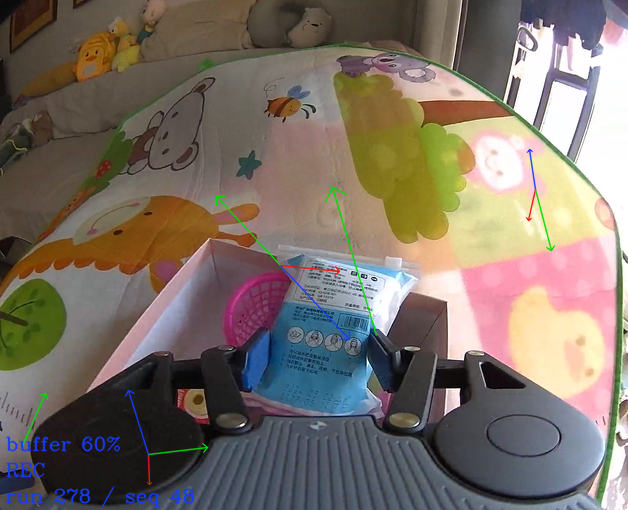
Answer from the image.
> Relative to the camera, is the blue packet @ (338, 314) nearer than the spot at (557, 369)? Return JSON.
{"estimate": true}
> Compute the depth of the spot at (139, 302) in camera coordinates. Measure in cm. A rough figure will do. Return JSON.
{"estimate_cm": 25}
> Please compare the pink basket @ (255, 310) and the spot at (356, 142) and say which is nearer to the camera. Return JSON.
{"estimate": "pink basket @ (255, 310)"}
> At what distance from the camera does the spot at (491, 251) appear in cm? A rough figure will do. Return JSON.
{"estimate_cm": 28}
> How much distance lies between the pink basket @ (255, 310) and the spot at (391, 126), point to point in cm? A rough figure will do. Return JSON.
{"estimate_cm": 28}
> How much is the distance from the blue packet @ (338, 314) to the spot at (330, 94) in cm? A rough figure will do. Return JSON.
{"estimate_cm": 35}
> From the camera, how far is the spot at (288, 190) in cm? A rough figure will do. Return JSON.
{"estimate_cm": 38}
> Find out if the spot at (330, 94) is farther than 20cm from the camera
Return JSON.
{"estimate": true}
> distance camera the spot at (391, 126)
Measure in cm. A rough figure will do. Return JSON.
{"estimate_cm": 34}
